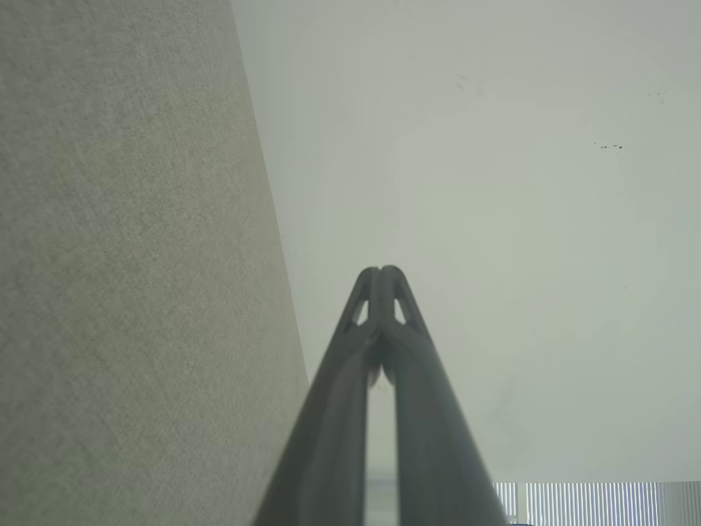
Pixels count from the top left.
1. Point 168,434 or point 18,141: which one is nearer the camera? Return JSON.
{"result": "point 18,141"}
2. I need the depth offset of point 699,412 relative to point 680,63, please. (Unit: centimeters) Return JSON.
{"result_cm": 34}
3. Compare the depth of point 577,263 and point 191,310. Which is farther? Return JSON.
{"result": "point 577,263"}
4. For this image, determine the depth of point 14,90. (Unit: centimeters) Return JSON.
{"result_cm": 14}
